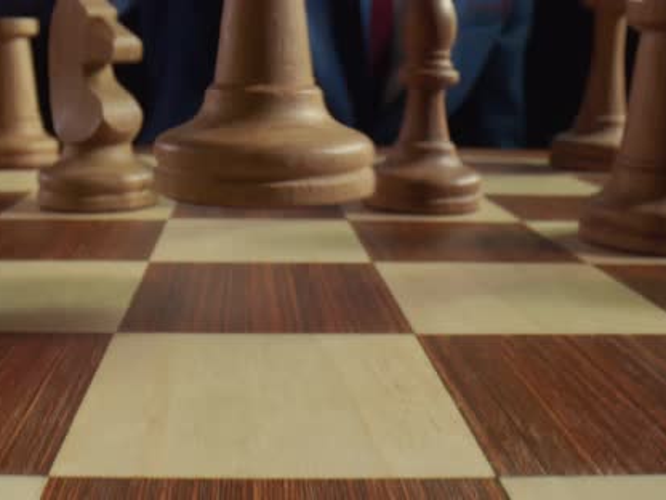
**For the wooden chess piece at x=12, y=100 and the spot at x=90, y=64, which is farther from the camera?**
wooden chess piece at x=12, y=100

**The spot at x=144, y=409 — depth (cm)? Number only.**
25.1

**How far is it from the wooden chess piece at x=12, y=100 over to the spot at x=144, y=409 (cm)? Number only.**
27.5

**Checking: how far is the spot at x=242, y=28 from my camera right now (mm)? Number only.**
280

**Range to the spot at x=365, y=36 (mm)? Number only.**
583

